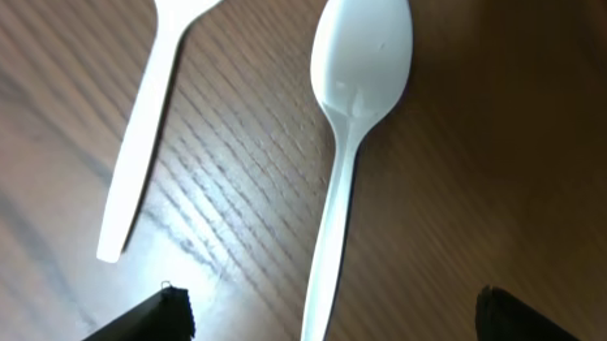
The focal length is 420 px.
You point straight at the white handle at (x=145, y=120) after moving 0.074 meters to the left and 0.012 meters up.
You point straight at the spoon at (x=361, y=55) after moving 0.013 meters to the right and 0.038 meters up.
The camera is separated from the spoon at (x=361, y=55) by 0.162 meters.
The remaining forward travel before the fingers are even with the white handle at (x=145, y=120) is 0.090 meters.
